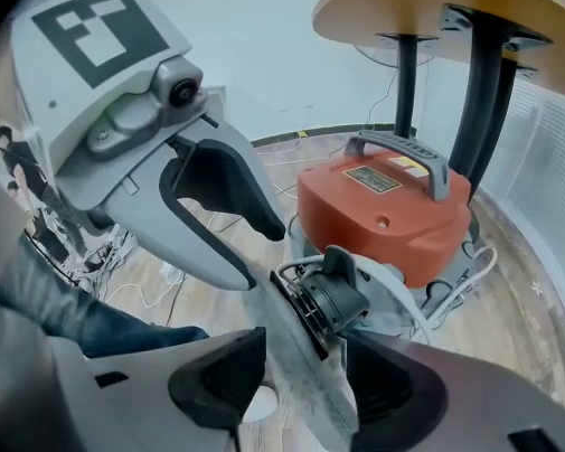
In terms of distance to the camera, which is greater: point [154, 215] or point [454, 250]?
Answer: Point [454, 250]
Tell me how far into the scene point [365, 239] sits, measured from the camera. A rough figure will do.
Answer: 128 mm
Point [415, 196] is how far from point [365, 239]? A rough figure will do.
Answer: 79 mm
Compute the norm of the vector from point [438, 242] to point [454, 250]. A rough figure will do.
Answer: 59 mm
